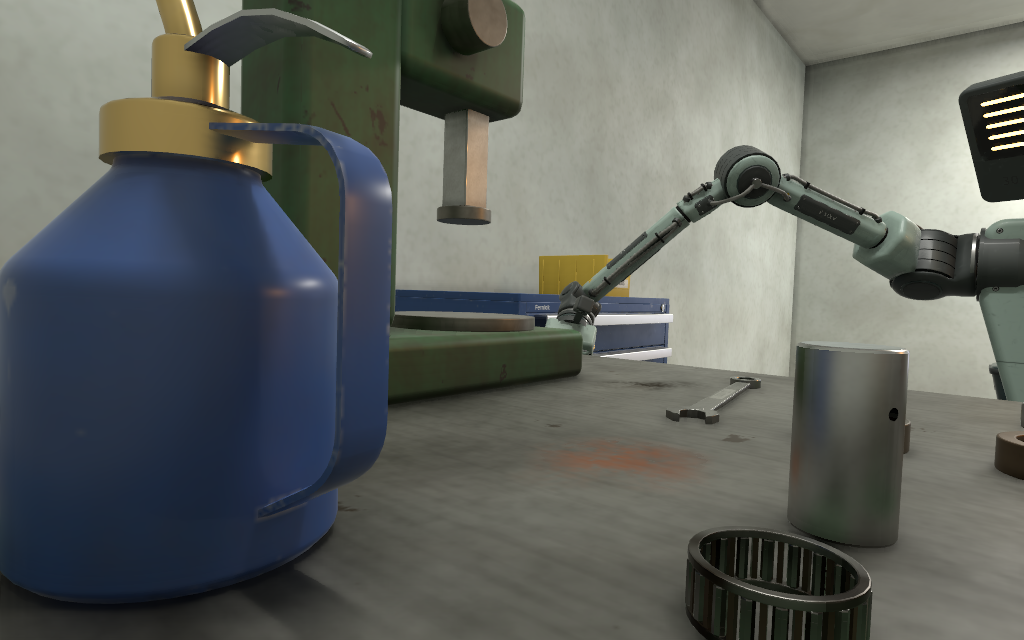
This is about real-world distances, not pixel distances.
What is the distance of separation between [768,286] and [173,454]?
4.163 meters

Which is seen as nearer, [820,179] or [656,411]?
[656,411]

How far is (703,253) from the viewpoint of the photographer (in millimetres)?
3013

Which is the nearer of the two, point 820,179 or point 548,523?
point 548,523

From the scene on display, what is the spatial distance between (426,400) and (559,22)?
6.315ft

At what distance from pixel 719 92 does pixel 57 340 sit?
338.6 centimetres

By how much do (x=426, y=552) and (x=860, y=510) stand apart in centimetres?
12.0

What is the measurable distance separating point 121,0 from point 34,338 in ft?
3.909

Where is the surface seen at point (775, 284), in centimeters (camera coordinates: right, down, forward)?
(179.9, -24.2, 400.0)

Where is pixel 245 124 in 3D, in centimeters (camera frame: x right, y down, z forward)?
(-6.0, -4.4, 13.3)

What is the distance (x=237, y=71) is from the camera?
3.814ft

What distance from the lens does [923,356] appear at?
3.846m

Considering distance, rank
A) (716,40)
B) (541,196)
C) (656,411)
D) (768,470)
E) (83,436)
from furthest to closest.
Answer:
(716,40) > (541,196) > (656,411) > (768,470) > (83,436)

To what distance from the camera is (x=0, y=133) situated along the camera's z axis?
0.895 m

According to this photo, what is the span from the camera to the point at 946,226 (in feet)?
12.335

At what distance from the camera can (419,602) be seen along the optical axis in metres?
0.128

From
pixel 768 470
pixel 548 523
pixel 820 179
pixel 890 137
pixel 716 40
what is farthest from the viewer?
pixel 820 179

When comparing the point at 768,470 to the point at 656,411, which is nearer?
the point at 768,470

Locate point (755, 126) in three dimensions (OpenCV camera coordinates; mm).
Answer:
(1462, -1161, 3517)

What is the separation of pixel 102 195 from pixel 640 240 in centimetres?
91.3

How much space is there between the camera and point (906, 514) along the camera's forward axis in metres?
0.193

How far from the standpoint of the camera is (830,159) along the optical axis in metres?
4.180

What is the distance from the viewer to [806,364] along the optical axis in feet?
0.569
